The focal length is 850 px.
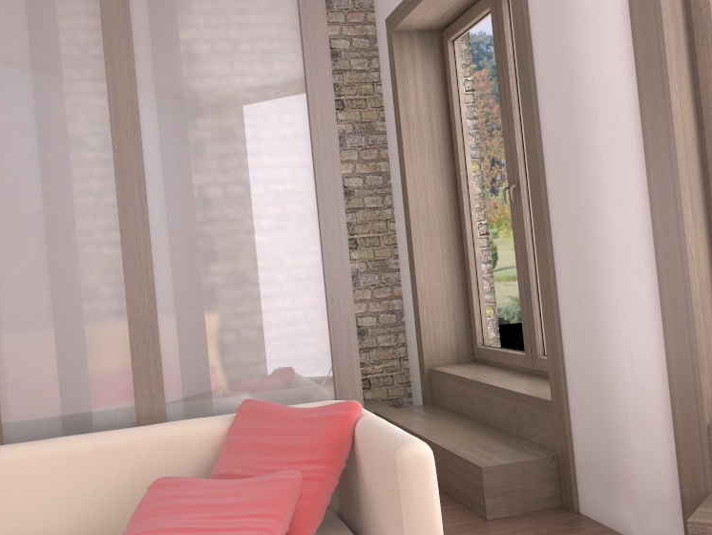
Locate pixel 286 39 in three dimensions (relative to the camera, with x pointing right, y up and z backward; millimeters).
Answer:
(-253, 833, -3076)

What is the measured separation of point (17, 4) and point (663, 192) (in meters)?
2.43

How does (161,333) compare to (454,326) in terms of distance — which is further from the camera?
(454,326)

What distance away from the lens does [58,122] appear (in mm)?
2922

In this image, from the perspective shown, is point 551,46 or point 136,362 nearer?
point 136,362

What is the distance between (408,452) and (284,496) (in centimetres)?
43

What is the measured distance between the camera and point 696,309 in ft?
10.5

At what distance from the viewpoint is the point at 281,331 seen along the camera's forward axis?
9.99 feet

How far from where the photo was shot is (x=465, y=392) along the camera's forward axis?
508cm

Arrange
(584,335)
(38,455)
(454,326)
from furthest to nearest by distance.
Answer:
1. (454,326)
2. (584,335)
3. (38,455)

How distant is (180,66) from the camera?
2980 millimetres

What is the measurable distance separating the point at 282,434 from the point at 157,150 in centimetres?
110

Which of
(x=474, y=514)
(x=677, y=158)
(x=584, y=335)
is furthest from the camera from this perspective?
(x=474, y=514)

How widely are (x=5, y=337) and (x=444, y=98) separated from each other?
12.1 feet

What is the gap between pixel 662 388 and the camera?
3.27 m

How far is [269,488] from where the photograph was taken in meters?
2.32

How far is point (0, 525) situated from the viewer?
2.56m

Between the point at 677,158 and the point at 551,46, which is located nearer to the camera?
the point at 677,158

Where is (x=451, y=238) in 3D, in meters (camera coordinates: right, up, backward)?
(0.65, 0.20, -5.76)

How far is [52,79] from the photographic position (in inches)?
115

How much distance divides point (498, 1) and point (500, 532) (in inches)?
115

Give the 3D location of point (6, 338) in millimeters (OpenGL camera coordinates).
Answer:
(-1176, -238, -2864)

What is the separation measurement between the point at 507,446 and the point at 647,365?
1108 millimetres
